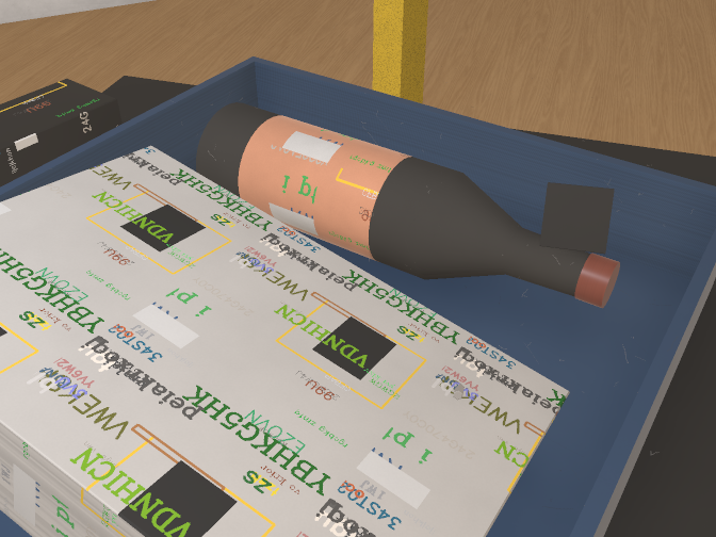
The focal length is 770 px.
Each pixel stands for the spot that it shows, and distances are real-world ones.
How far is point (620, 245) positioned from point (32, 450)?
412 mm

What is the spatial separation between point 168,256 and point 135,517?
149 mm

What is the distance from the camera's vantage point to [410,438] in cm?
32.4

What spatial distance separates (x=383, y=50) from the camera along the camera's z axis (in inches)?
78.85

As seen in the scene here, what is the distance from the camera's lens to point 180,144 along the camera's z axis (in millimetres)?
603

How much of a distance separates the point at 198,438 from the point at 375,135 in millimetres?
370

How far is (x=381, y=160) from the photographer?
50.8 cm

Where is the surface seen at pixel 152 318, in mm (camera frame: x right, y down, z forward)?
(-91, 22, 343)

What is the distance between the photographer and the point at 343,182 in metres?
0.506

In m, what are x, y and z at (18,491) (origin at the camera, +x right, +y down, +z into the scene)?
(-0.130, 0.086, 0.297)

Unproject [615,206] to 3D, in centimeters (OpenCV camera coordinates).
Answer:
(17.9, -4.3, 52.9)

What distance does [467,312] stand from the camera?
502 mm

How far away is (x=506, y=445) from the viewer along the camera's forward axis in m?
0.334

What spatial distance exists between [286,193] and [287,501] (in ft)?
0.922

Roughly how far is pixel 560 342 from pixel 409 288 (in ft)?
0.351

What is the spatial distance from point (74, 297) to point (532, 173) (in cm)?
33.9

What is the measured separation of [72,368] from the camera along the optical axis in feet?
1.013

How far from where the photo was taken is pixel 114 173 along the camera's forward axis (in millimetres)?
426
